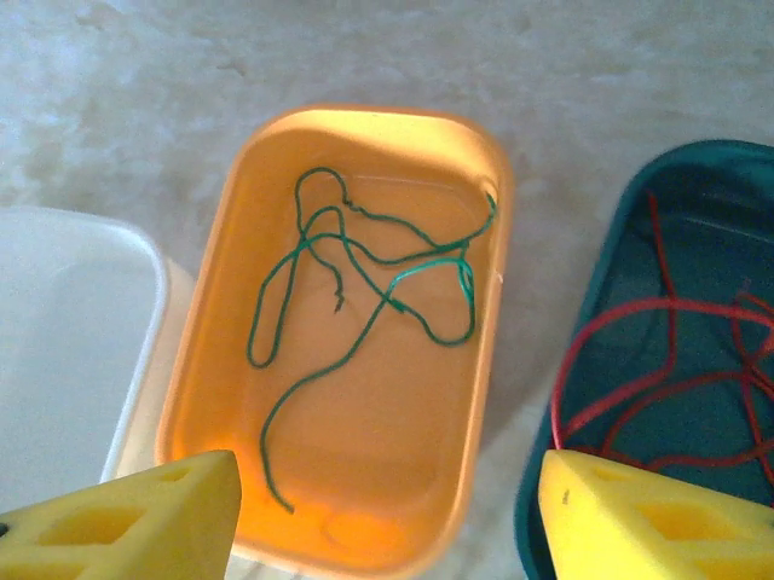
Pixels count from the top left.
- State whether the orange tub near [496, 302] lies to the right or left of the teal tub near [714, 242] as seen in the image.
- Left.
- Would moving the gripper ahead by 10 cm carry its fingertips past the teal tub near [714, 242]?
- No.
